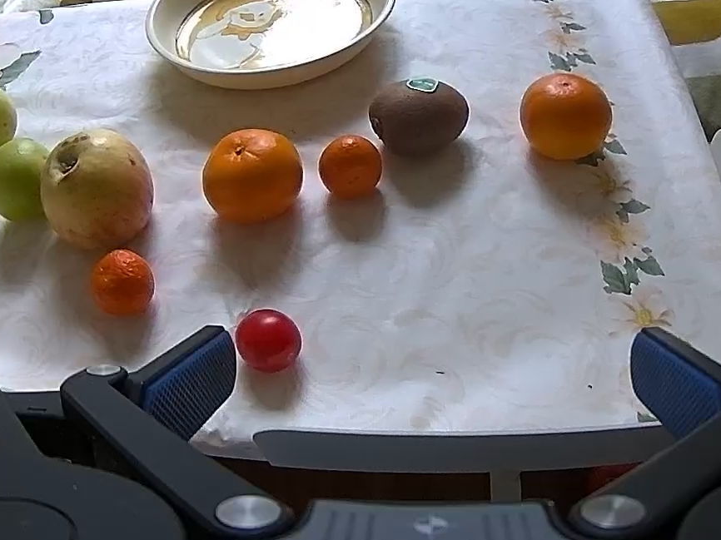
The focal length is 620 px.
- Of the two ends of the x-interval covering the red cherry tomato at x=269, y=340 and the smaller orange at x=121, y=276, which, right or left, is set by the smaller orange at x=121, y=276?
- Left.
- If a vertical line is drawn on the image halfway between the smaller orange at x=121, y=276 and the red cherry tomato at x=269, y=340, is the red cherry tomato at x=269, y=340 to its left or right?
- Right.
